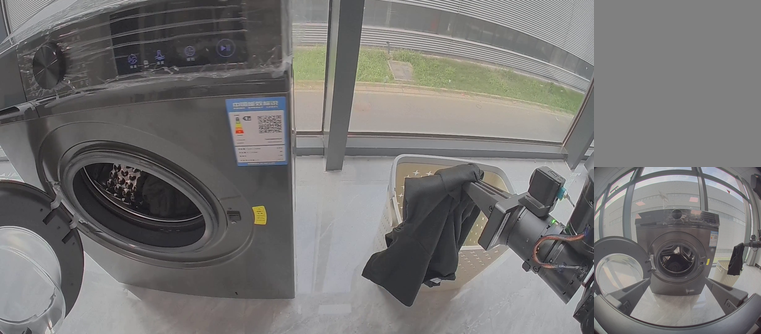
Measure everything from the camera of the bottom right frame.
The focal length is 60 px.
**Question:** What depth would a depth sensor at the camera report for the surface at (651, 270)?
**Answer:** Roughly 392 mm from the viewpoint.

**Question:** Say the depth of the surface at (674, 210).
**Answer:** It's roughly 293 mm from the lens.

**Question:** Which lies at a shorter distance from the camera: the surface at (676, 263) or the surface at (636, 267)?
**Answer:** the surface at (636, 267)

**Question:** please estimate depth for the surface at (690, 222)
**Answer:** It's roughly 315 mm from the lens.

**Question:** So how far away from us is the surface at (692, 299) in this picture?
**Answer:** Approximately 517 mm.

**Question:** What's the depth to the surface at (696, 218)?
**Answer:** Roughly 309 mm.

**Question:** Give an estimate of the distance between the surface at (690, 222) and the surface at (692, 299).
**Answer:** Somewhere around 767 mm.

